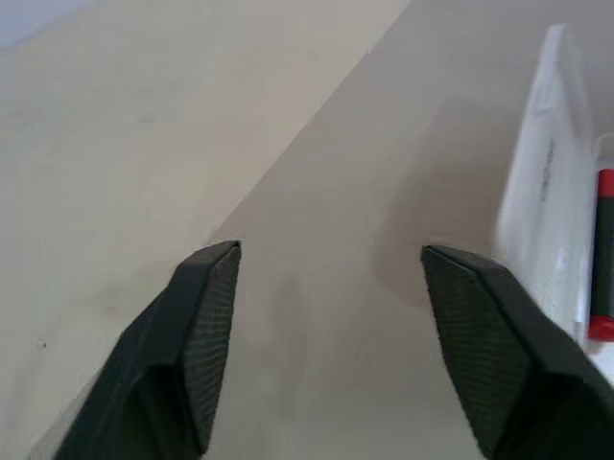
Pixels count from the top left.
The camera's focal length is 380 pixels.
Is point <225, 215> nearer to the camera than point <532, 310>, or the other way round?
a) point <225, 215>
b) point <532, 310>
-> b
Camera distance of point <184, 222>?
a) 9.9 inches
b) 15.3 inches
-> a
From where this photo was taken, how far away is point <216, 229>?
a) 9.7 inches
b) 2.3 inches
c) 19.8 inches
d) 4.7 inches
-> a
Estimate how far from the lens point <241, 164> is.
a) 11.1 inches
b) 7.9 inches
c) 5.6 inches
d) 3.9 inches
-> a
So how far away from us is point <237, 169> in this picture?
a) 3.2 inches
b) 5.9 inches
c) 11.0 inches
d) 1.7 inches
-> c
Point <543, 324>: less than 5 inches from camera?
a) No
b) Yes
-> b
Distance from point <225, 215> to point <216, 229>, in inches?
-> 0.5 inches
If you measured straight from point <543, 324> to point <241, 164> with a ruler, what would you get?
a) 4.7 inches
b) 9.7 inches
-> b
